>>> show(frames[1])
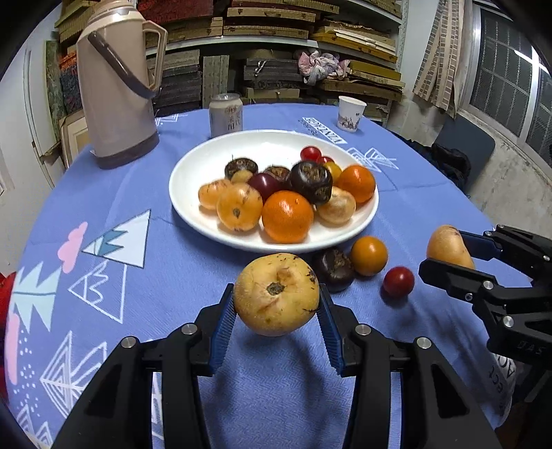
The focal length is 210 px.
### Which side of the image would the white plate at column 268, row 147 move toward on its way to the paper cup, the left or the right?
right

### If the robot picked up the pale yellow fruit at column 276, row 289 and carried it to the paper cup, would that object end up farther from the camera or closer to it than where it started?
farther

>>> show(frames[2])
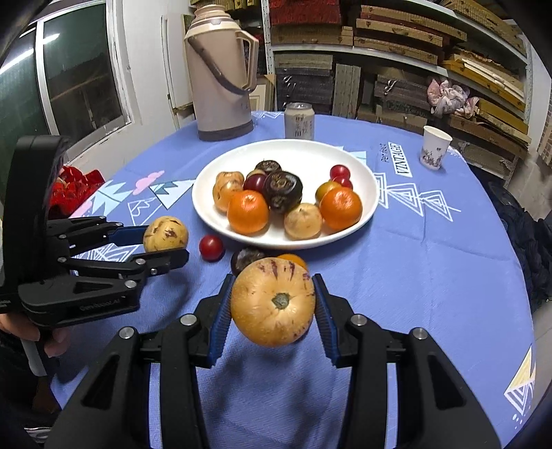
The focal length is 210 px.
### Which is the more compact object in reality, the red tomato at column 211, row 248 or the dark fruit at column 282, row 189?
the red tomato

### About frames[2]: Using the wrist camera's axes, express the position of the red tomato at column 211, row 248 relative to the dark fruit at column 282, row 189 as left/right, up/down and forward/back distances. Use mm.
76 millimeters left, 62 millimeters down and 2 millimeters forward

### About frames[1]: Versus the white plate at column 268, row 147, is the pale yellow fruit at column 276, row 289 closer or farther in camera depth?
closer

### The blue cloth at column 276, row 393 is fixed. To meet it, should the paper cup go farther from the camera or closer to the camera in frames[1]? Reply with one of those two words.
closer

